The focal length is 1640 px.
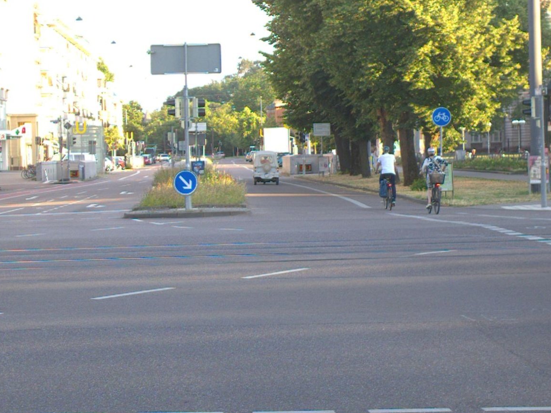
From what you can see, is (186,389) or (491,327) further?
(491,327)

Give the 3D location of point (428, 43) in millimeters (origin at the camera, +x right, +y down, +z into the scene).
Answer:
(5441, -5758, 58267)

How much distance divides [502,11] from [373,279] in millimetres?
42291

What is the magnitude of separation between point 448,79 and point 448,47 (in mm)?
3971

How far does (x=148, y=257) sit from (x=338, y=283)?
5.69 m

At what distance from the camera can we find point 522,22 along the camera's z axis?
60.6 m

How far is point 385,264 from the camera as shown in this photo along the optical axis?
2179 cm

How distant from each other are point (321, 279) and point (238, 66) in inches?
1066

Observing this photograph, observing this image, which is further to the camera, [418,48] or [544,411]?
[418,48]

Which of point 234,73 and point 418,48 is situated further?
point 418,48

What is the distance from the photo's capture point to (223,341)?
1390cm

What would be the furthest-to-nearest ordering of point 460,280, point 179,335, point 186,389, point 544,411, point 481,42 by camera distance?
1. point 481,42
2. point 460,280
3. point 179,335
4. point 186,389
5. point 544,411

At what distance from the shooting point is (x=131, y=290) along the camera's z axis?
60.6 feet

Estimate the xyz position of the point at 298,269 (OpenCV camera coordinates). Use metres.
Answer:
(0.30, 0.80, 21.02)

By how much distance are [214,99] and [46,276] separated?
1019 inches

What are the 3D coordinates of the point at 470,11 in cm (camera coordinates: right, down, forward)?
(683, -679, 5750)

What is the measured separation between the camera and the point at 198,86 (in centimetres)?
4595

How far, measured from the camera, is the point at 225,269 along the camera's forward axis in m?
21.2

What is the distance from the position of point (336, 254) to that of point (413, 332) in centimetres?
939

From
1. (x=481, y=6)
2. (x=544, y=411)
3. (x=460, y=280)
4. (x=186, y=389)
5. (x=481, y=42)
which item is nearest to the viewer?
(x=544, y=411)

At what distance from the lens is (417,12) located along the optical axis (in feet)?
197

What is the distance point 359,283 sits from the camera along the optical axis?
62.7ft

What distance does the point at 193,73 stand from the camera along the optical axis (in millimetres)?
46115
